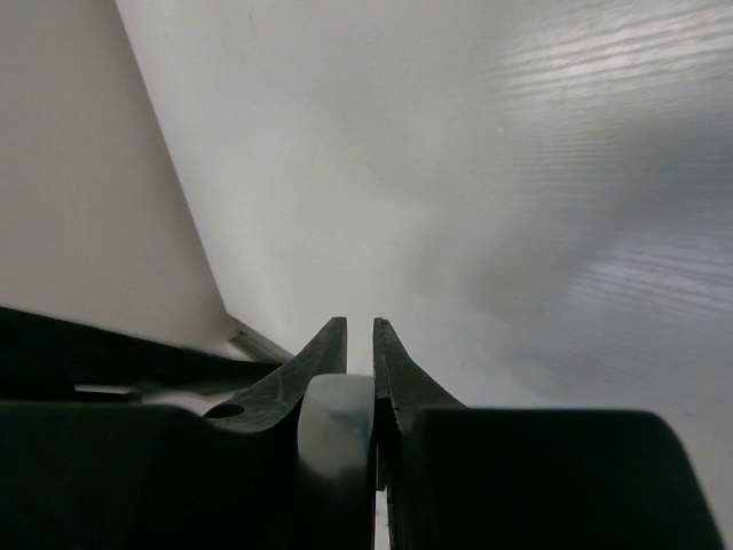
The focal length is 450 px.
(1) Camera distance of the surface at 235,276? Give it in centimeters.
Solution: 66.7 cm.
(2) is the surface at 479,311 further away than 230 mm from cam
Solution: Yes.
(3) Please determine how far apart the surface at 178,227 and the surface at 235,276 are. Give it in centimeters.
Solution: 17.8 cm.
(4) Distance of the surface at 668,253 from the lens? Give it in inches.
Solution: 7.5 in.
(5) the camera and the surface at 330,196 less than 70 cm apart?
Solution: Yes.
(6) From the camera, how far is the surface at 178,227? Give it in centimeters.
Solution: 76.0 cm.
